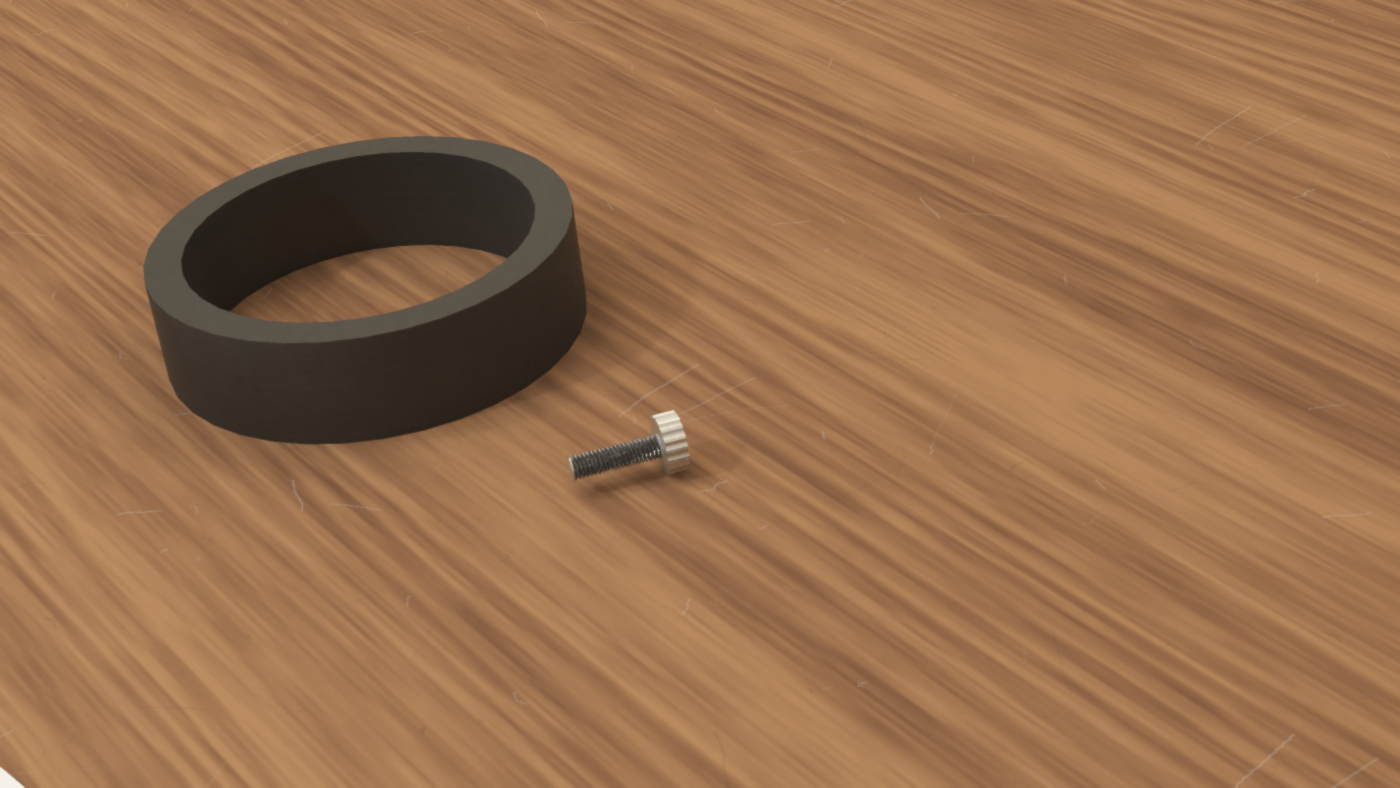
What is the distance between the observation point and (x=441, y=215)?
56.8cm

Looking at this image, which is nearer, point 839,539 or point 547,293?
point 839,539

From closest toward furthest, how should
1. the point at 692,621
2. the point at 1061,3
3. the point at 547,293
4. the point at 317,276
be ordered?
the point at 692,621 → the point at 547,293 → the point at 317,276 → the point at 1061,3

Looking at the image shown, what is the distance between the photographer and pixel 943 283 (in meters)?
0.533

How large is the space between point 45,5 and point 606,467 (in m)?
0.333

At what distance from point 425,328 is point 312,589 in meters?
0.062

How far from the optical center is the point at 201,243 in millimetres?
542

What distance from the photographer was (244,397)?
0.504 m

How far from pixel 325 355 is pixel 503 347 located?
3.7cm

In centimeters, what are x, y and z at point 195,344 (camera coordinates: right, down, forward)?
(-10.2, -1.0, 50.4)

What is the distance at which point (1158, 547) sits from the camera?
0.444 meters

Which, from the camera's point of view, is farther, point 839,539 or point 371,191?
point 371,191

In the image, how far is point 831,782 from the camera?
40.0 centimetres

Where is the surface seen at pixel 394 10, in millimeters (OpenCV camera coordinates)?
(-86, -108, 697)

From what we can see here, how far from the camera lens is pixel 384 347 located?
1.617 feet

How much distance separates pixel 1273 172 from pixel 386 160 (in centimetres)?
20.1

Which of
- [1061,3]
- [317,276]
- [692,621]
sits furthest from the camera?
[1061,3]

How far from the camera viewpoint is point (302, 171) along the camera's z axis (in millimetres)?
560

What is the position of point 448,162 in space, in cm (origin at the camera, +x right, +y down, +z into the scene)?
(-5.7, -5.2, 55.9)

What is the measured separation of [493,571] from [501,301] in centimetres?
6.7

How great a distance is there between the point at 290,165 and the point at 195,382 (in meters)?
0.071

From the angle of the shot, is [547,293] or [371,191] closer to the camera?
[547,293]

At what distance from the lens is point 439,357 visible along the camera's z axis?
0.498 m
